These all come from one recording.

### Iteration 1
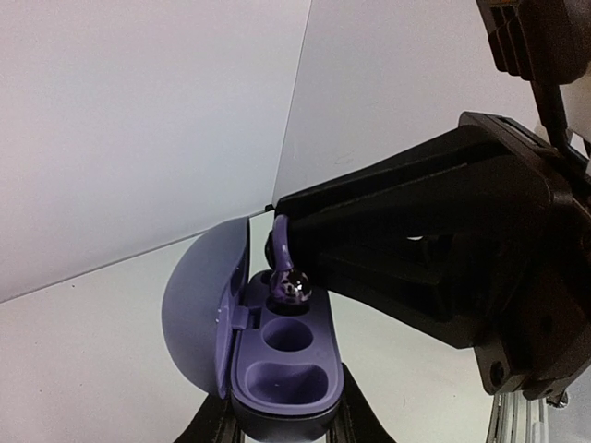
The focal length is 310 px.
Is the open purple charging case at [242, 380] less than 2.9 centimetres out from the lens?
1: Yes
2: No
2
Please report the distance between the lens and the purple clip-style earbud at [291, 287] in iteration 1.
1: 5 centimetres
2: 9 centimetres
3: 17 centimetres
2
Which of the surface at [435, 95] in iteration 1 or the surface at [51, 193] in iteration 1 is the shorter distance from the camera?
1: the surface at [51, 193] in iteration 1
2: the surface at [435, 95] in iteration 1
1

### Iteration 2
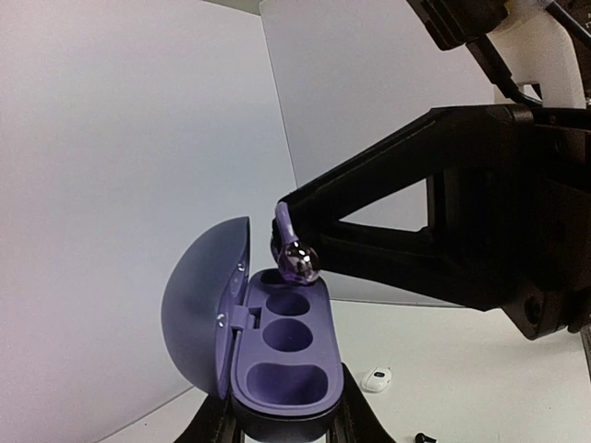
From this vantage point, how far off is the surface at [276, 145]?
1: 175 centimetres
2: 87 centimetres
2
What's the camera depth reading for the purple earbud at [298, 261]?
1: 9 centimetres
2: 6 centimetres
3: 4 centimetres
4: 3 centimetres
1
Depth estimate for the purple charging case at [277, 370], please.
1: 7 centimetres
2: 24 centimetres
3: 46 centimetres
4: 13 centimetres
1
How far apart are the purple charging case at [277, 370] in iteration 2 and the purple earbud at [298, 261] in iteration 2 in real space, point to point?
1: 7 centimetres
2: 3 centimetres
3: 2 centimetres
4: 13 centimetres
2
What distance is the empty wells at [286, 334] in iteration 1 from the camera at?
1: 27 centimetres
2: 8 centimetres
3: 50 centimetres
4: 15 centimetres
2
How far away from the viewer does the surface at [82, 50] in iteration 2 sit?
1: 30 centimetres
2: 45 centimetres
2
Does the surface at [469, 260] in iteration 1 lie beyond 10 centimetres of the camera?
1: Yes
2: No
2
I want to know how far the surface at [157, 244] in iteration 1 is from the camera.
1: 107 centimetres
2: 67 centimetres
2
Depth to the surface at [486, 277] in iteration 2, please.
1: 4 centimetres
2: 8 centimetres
2
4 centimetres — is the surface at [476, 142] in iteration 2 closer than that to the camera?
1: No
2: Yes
1
